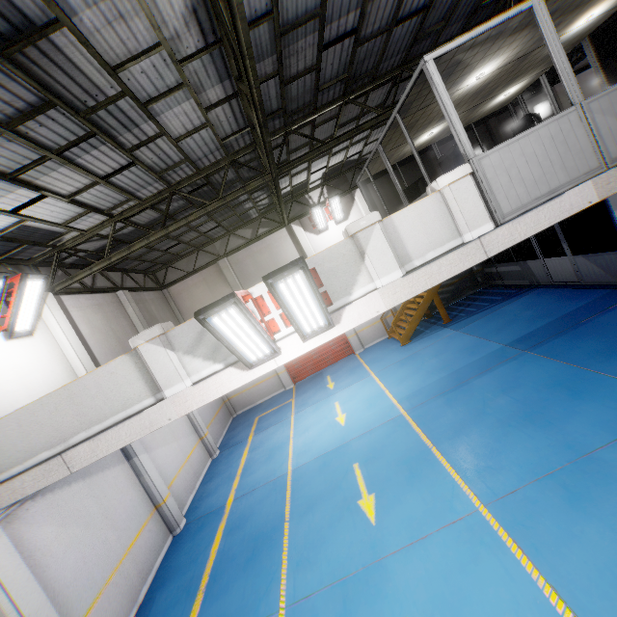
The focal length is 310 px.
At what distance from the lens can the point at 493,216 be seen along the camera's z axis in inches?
206

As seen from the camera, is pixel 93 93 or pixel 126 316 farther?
pixel 126 316

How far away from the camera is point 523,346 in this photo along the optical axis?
376 inches

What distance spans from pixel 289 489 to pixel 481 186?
851 centimetres

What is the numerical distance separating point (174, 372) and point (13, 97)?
15.3 feet

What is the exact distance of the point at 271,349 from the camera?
500 centimetres

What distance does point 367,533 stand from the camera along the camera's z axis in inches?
235

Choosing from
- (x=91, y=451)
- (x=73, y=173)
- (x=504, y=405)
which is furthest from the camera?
(x=504, y=405)

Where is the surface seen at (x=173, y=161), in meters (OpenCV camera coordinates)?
(-3.49, -3.79, 7.96)

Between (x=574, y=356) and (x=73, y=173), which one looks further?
(x=574, y=356)

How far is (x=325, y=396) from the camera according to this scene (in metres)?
13.6

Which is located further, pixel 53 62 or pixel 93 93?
pixel 93 93

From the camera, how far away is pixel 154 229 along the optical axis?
455 inches

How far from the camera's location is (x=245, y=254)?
16.8 metres

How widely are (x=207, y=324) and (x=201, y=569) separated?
681 centimetres

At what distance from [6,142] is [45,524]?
718 cm

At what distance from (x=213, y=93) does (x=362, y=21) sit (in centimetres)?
343

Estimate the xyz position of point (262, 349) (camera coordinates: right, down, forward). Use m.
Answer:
(-0.74, 0.66, 4.99)

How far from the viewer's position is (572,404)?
6504 millimetres

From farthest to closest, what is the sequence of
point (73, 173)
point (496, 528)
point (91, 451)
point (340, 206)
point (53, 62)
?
point (340, 206) > point (73, 173) > point (91, 451) > point (496, 528) > point (53, 62)

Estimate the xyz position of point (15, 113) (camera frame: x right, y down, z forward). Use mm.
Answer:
(-4475, -2986, 4719)

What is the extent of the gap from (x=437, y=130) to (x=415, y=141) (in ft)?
2.48

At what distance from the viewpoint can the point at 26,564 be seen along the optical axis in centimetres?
543
